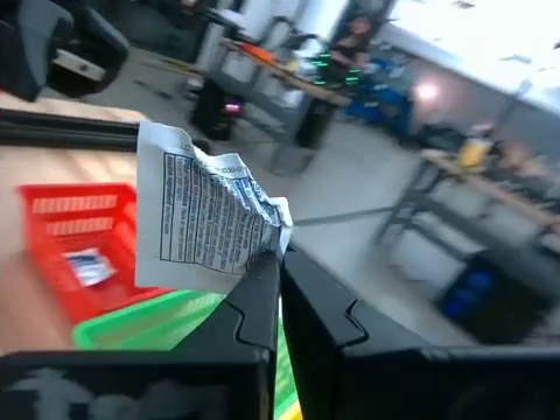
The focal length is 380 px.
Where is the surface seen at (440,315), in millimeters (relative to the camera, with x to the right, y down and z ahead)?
(1034, 684, 2539)

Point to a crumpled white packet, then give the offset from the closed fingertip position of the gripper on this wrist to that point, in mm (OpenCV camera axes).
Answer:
(205, 216), offset (-23, -16, -4)

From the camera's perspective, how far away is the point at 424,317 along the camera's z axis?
2.42 m

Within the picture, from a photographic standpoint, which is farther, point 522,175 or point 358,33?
point 358,33

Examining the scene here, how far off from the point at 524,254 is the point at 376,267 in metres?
0.90

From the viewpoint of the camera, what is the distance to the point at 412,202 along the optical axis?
2901mm

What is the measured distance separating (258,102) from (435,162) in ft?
5.41

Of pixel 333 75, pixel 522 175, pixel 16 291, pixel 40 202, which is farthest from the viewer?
pixel 333 75

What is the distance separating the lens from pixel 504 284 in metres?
2.31

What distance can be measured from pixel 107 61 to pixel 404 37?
4.88 m

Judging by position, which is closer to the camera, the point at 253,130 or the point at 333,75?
the point at 333,75

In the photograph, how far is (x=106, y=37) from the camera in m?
0.24

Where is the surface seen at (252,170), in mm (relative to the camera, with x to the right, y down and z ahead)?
(-249, -348, 3370)

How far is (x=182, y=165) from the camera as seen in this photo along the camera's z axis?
102 mm

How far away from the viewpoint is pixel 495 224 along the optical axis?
11.217 ft

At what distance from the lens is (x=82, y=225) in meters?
0.36

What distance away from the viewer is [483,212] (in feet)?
11.60

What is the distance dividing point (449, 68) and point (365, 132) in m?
1.48
